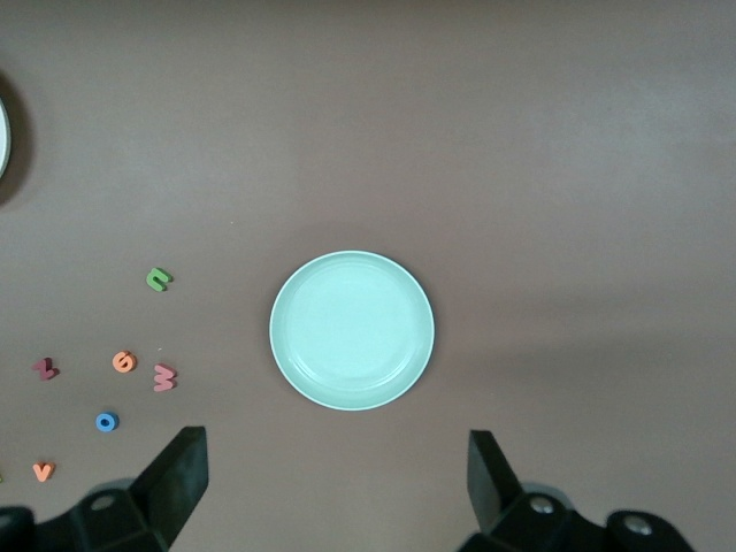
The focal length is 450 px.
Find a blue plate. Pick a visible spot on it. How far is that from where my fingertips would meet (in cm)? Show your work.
Where the fingertips would meet: at (341, 439), depth ≈ 16.4 cm
Blue plate: at (351, 315), depth ≈ 55.6 cm
Ahead = object depth - fingertip depth = 55.6 - 16.4 = 39.2 cm
Right of the fingertips ≈ -1.4 cm
Down from the fingertips ≈ -1.3 cm
Total distance = √(ahead² + right² + down²) = √(39.2² + (-1.4)² + (-1.3)²) = 39.2 cm
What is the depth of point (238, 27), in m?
0.515
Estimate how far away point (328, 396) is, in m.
0.562
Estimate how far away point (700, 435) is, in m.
0.574
